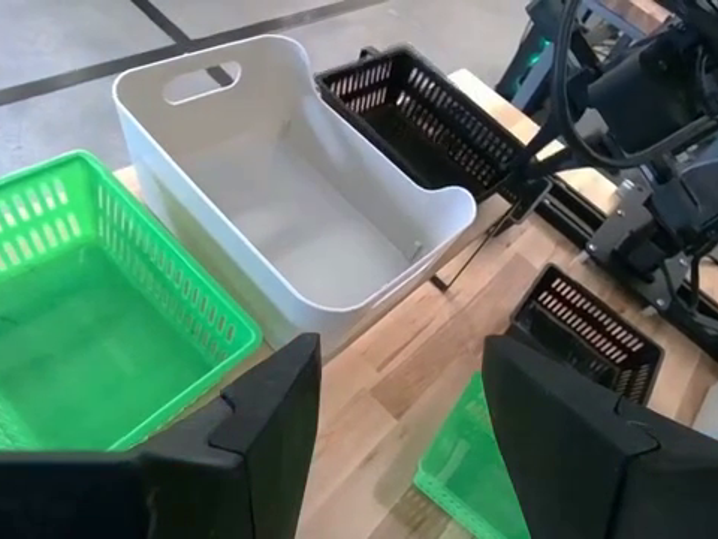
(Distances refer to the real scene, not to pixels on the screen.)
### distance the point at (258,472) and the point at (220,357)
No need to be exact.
Approximately 22 centimetres.

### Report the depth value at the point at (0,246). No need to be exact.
Approximately 26 centimetres.

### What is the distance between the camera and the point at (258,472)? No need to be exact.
Approximately 6 centimetres.

